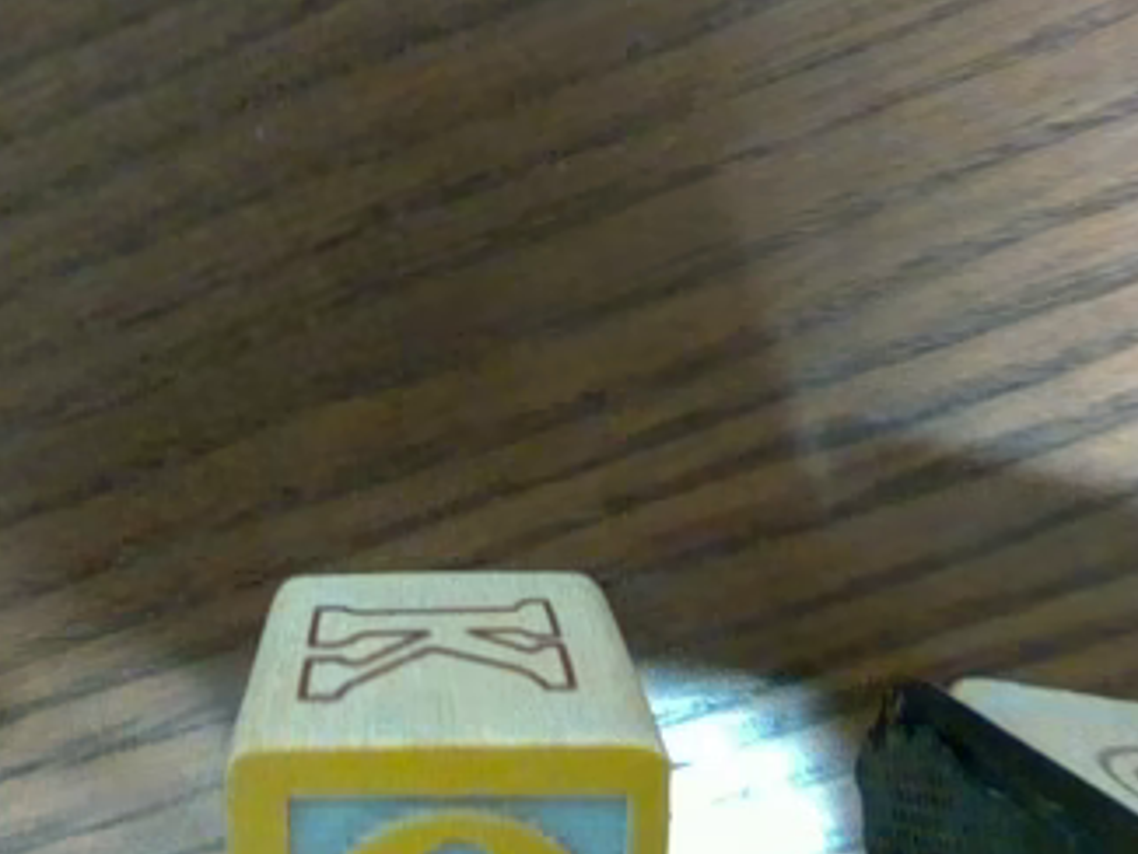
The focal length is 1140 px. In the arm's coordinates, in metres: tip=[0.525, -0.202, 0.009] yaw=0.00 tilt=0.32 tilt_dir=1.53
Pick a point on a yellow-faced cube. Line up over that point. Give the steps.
Yellow-faced cube: at (446, 789)
Going straight down, the gripper lands at: (400, 749)
Offset right in the image ≈ 0.003 m
Offset up in the image ≈ 0.009 m (as if seen from straight overhead; perspective puts the point's pixel below the landing spot)
Image right, in the arm's axes = (cos(yaw), sin(yaw)) = (cos(0.00), sin(0.00)) = (1.000, 0.000)
Image up, in the arm's axes = (-sin(yaw), cos(yaw)) = (0.000, 1.000)
Move = offset right · image right + offset up · image up = 0.003 · (1.000, 0.000) + 0.009 · (0.000, 1.000) = (0.003, 0.009) m
Target = tip + move = (0.525, -0.202) + (0.003, 0.009) = (0.528, -0.193) m
Distance to move = √(0.003² + 0.009²) = 0.009 m
Lined up before the move (within 0.02 m)? 0.009 < 0.02, so yes
